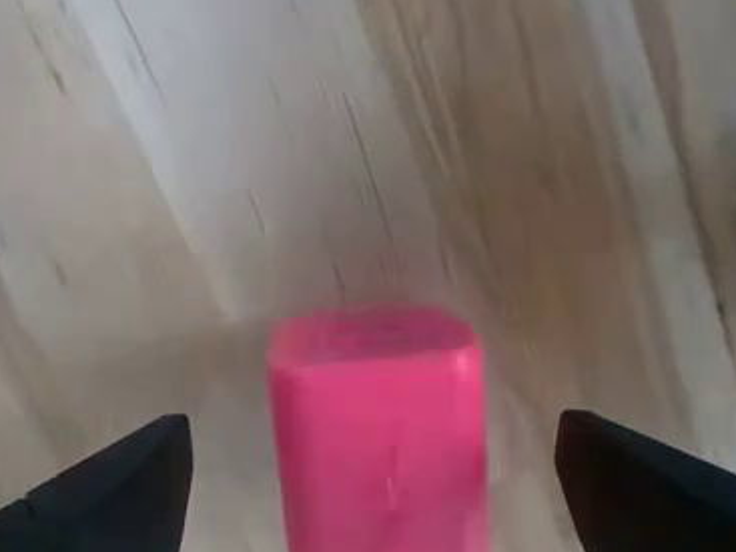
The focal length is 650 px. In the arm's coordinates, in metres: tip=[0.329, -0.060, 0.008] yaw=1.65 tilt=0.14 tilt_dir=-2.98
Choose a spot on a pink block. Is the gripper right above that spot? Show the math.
Pink block: pixel (378, 446)
Spot straight below the gripper: (389, 433)
Gap right in the image ≈ -0.003 m
Gap up in the image ≈ 0.002 m
Image right, in the arm's axes = (cos(yaw), sin(yaw)) = (cos(1.65), sin(1.65)) = (-0.079, 0.997)
Image up, in the arm's axes = (-sin(yaw), cos(yaw)) = (-0.997, -0.079)
Move = gap right * image right + gap up * image up = -0.003 * (-0.079, 0.997) + 0.002 * (-0.997, -0.079) = (-0.002, -0.003) m
Goal = tip + move = (0.329, -0.060) + (-0.002, -0.003) = (0.327, -0.063) m
Distance to move = sqrt((-0.002)^2 + (-0.003)^2) = 0.004 m
Lined up (within 0.02 m)? 0.004 < 0.02, so yes
